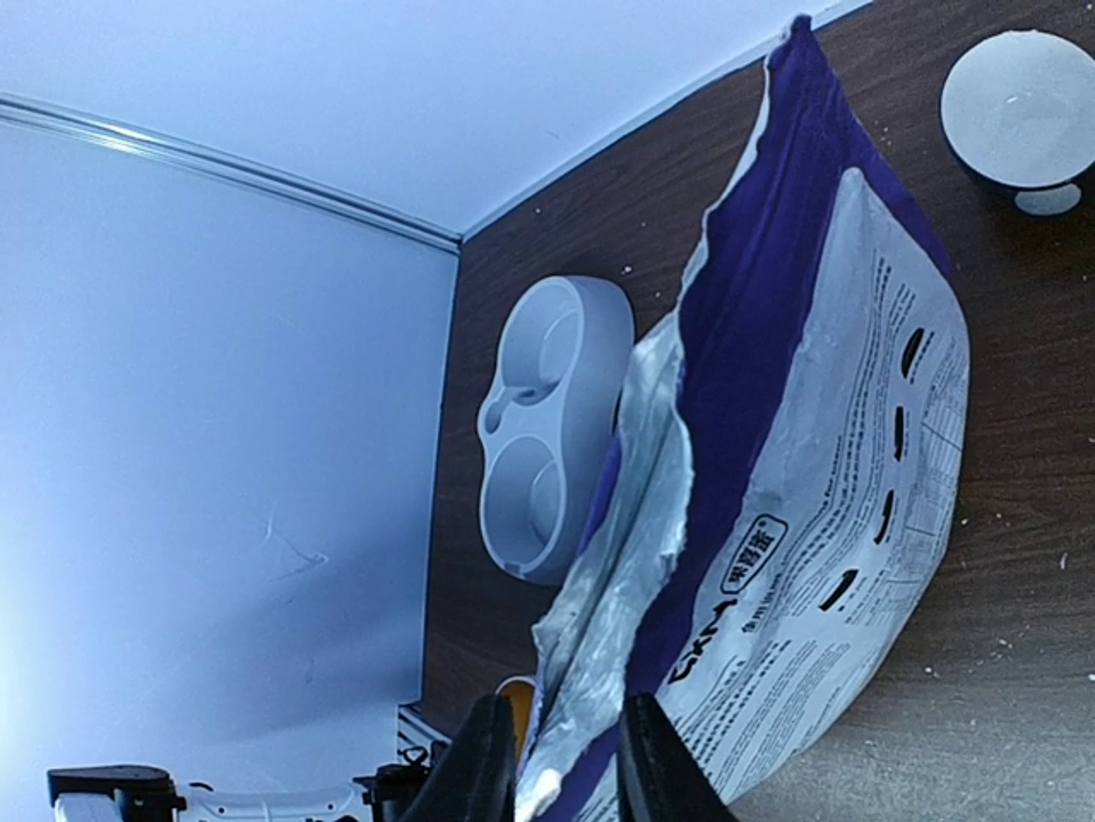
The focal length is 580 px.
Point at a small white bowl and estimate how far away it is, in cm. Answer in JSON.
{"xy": [1022, 103], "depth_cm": 24.4}
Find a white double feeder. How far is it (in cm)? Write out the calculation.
Location: (548, 430)
Opposite edges: (503, 571), (587, 276)
Apparent span = sqrt((587 - 503)^2 + (571 - 276)^2) = 307 px
Physical span: about 29.0 cm
Depth = focal length * physical span / apparent span = 580 * 29.0 / 307 = 54.8 cm
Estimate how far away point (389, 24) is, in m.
0.491
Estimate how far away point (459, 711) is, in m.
0.634
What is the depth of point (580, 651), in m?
0.095
